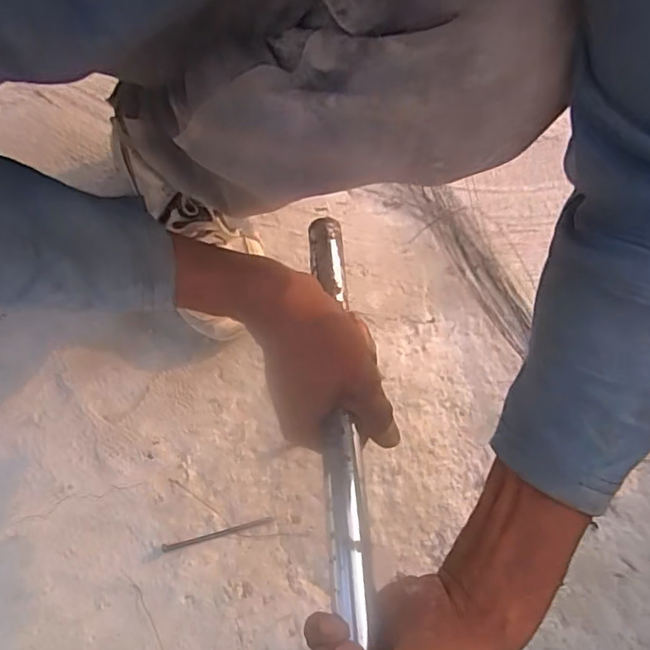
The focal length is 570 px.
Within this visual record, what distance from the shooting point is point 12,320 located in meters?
0.562

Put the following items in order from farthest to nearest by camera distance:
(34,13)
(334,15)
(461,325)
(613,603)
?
(461,325) > (613,603) > (334,15) > (34,13)

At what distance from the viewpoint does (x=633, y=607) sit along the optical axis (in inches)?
19.11

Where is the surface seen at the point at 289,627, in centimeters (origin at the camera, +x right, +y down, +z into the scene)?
(-3.0, 25.9, 45.0)

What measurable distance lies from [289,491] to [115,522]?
15.9 cm

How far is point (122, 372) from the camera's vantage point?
54.0 cm

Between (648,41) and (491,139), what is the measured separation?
0.216 ft

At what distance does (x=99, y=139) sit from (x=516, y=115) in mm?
532

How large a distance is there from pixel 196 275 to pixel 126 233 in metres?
0.044

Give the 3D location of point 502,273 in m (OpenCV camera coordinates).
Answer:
(0.183, -0.048, 0.618)

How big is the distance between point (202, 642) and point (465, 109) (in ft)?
1.415

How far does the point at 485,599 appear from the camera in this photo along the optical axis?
25.9 cm

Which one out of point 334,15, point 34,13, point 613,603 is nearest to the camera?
point 34,13

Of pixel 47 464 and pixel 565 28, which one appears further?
pixel 47 464

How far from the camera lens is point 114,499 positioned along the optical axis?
0.491m

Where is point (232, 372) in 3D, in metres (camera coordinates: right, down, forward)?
(-0.091, 0.050, 0.554)

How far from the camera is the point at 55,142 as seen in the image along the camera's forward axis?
26.24 inches

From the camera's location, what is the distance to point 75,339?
550mm

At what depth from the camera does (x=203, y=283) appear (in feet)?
1.133

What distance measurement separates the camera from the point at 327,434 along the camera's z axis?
34.9 cm

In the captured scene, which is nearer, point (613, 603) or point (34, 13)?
point (34, 13)

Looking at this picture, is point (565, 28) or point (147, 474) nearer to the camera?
point (565, 28)

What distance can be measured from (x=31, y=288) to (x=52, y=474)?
250 millimetres
